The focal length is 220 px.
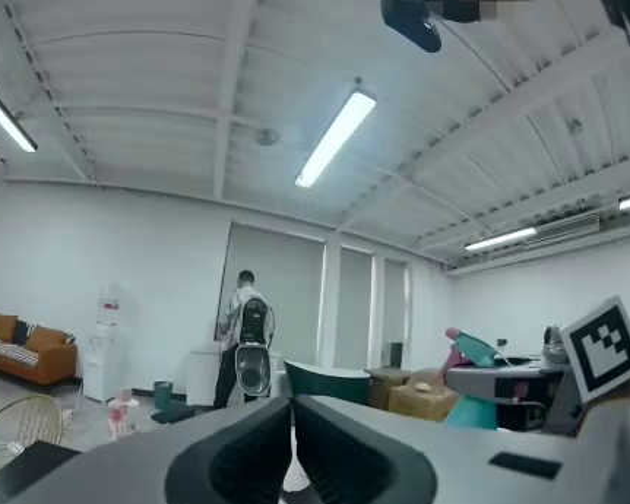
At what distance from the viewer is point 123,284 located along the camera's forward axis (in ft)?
6.921

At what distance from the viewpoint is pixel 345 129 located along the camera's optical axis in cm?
158.0

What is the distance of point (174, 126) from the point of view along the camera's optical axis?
1.793 metres

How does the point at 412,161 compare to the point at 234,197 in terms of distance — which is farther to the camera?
the point at 234,197

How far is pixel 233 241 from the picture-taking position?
117.39 inches

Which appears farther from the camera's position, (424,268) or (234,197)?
(424,268)

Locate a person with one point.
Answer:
(247, 338)

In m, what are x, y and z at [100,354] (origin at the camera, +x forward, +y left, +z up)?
(1.494, 2.214, -1.011)

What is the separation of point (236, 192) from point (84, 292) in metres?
2.406

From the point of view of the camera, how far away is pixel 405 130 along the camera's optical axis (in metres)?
1.886

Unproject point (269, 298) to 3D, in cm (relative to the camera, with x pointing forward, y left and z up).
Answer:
(301.1, 63.6, -65.9)

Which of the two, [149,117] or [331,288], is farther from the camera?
[331,288]

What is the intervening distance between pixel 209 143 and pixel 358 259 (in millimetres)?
2825

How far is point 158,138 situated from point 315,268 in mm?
2713

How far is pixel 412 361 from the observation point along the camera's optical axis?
3.681m

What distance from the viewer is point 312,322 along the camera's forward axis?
3217 millimetres

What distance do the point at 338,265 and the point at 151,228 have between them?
2.806 m

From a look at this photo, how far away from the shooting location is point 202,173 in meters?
2.528
